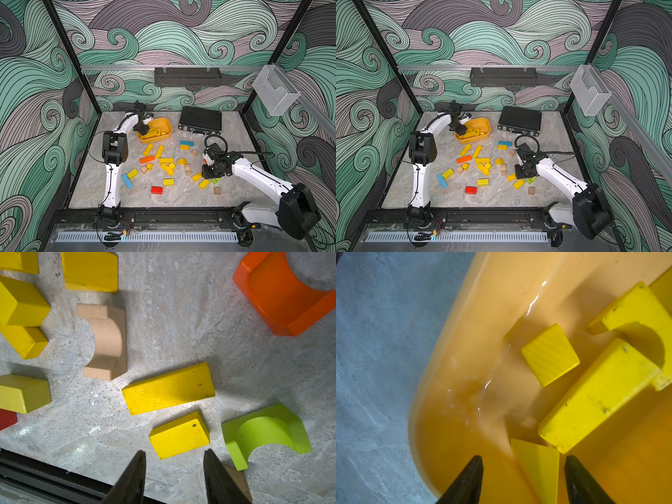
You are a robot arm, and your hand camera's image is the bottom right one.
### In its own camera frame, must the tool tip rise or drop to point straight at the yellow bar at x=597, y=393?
Up, in the image.

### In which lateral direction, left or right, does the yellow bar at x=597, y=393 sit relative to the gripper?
It's right for the yellow bar at x=597, y=393.

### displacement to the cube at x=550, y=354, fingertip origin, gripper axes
18 millimeters right, 59 millimeters up and 30 millimeters forward in the gripper frame.

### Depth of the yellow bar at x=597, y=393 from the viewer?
Somewhere near 102 millimeters.

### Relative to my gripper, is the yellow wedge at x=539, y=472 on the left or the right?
Right, as far as I can tell.

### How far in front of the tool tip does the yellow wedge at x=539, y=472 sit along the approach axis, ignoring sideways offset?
Still 8 millimeters.

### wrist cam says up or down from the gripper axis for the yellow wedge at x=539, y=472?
Go down to aim at the yellow wedge at x=539, y=472.

